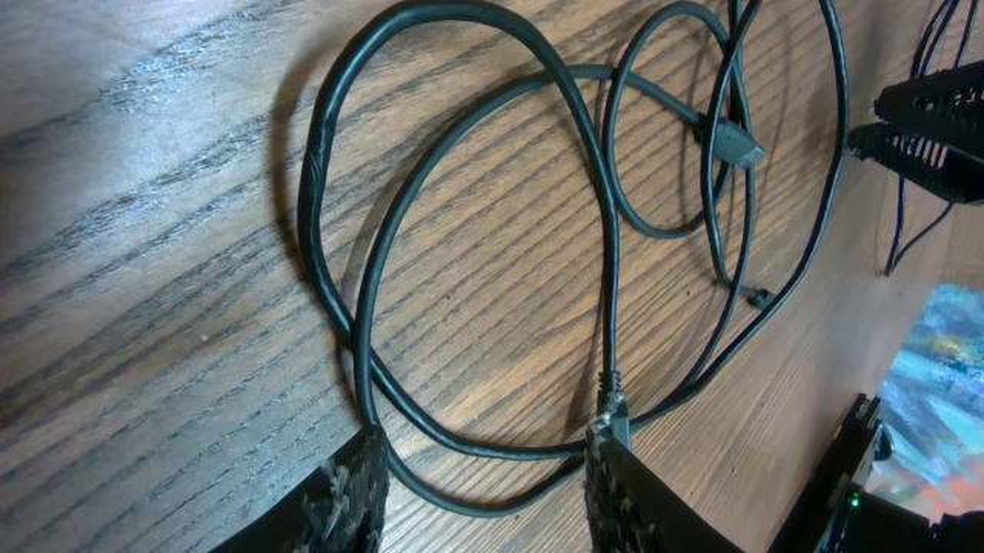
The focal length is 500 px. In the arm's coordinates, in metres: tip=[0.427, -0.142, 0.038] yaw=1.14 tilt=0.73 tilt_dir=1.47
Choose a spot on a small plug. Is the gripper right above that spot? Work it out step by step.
Small plug: pixel (738, 146)
Where the gripper would land: (375, 374)
Gap right in the picture ≈ 0.172 m
Gap up in the picture ≈ 0.061 m
Picture right, in the arm's axes = (cos(yaw), sin(yaw)) = (cos(1.14), sin(1.14)) = (0.418, 0.909)
Picture up, in the arm's axes = (-sin(yaw), cos(yaw)) = (-0.909, 0.418)
Move = gap right × picture right + gap up × picture up = 0.172 × (0.418, 0.909) + 0.061 × (-0.909, 0.418) = (0.016, 0.182) m
New position = tip + move = (0.427, -0.142) + (0.016, 0.182) = (0.443, 0.040) m
Distance to move = √(0.016² + 0.182²) = 0.183 m
Lined up (within 0.02 m)? 0.183 ≥ 0.02, so no
